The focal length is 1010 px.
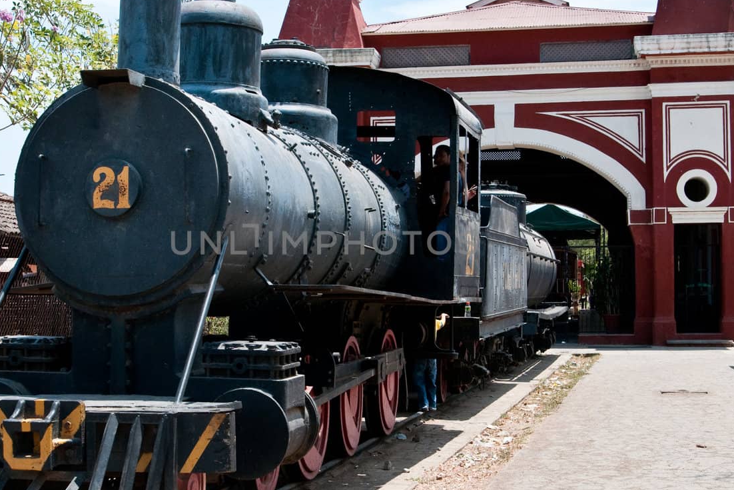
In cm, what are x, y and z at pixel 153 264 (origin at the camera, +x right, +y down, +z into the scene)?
(-123, 11, 579)

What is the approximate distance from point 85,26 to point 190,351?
12.8 meters

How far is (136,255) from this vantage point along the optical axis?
19.1 feet

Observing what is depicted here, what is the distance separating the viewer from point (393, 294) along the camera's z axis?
7526 mm

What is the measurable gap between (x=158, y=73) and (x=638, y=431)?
252 inches

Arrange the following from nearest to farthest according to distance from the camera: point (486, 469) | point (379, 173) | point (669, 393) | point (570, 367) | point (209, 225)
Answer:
point (209, 225)
point (486, 469)
point (379, 173)
point (669, 393)
point (570, 367)

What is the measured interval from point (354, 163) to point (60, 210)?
335cm

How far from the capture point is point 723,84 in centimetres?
2200

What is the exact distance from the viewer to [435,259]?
9.92 metres

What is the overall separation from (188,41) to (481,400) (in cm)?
773

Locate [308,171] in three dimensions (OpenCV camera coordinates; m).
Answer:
(-0.42, -0.53, 7.31)

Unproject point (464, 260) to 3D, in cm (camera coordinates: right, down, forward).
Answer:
(100, 16, 1043)

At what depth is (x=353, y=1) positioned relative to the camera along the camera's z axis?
2325cm

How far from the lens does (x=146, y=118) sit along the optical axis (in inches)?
231

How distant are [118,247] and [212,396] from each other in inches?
42.2

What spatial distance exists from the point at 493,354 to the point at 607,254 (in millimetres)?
11226

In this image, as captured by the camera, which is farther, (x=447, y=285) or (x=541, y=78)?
(x=541, y=78)

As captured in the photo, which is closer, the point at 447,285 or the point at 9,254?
the point at 447,285

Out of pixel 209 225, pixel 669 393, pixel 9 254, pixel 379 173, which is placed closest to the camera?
pixel 209 225

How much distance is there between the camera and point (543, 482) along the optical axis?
752 centimetres

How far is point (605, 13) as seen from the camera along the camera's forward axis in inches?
947

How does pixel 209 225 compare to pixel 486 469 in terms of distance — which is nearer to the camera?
pixel 209 225

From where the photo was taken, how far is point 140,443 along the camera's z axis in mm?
4983
